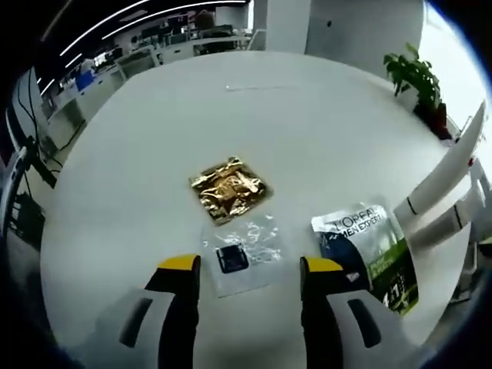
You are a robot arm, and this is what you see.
[request] Across, is the small gold wrapper @ (227, 188) bigger than 1 in? Return a boolean.
[reply] True
[request] What depth does the camera see the small gold wrapper @ (227, 188) at? Answer in inches.
[reply] 6.4
